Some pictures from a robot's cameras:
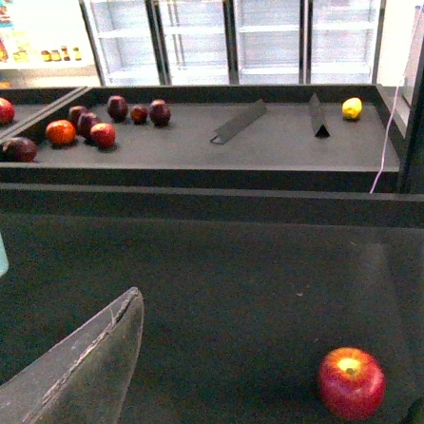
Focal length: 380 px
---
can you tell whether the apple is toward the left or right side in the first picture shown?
right
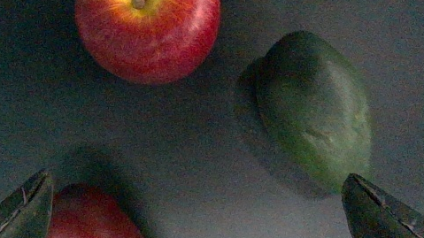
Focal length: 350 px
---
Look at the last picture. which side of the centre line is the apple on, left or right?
left
